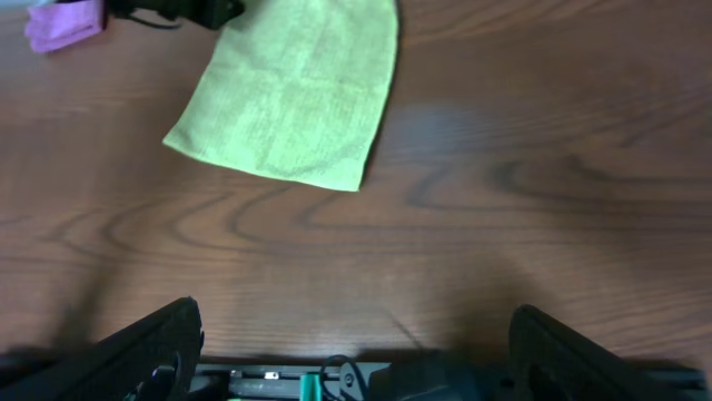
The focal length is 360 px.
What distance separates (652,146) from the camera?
364mm

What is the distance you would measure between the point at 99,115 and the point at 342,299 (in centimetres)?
51.9

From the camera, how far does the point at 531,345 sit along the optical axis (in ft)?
0.266

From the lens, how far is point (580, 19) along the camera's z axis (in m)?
0.425

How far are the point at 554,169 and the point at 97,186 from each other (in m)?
0.629

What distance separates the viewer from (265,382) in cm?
37.6

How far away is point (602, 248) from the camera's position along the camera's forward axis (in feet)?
1.142

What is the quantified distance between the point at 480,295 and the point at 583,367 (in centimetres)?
32.0

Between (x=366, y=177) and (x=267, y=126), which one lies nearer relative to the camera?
(x=366, y=177)

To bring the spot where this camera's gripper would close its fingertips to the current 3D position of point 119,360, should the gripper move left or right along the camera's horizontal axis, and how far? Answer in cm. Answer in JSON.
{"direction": "left", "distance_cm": 4.3}

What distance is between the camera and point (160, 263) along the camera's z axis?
0.477 meters

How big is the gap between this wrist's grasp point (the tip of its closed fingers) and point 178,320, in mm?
43

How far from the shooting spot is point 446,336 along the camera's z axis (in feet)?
1.185

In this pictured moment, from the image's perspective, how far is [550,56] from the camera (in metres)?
0.421

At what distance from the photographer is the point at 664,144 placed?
1.186 ft

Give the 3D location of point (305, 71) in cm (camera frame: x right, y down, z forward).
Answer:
(-6.6, -17.8, 50.5)

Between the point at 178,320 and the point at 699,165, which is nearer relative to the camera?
the point at 178,320

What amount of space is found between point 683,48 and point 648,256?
23.4 cm

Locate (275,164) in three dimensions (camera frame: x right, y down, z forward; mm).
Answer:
(-101, -45, 473)

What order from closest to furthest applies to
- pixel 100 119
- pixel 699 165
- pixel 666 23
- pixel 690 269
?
pixel 690 269 < pixel 699 165 < pixel 666 23 < pixel 100 119

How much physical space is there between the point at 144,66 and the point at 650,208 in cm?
72.9

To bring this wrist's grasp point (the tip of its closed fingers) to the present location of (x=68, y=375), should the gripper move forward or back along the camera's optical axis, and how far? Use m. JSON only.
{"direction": "back", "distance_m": 0.034}

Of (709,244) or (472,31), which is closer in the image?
(709,244)

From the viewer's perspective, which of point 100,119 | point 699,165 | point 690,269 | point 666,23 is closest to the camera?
point 690,269

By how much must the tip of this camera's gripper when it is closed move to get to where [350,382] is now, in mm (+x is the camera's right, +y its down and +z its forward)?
(-1, 143, 253)

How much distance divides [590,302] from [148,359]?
15.00 inches

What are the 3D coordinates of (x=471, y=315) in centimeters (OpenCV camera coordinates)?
(11.9, 11.7, 36.1)
